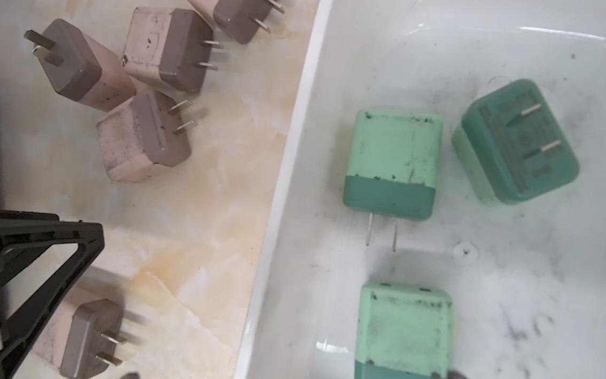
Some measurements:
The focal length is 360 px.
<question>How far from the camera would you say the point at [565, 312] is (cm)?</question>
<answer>approx. 16.9cm</answer>
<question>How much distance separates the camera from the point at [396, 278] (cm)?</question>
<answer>approx. 18.9cm</answer>
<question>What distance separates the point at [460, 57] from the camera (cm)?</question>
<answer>approx. 19.6cm</answer>
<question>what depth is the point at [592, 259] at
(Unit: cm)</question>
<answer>approx. 16.9cm</answer>
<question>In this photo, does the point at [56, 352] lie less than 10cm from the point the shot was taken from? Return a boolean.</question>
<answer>false</answer>
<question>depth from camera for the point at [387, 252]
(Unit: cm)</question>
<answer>approx. 19.2cm</answer>
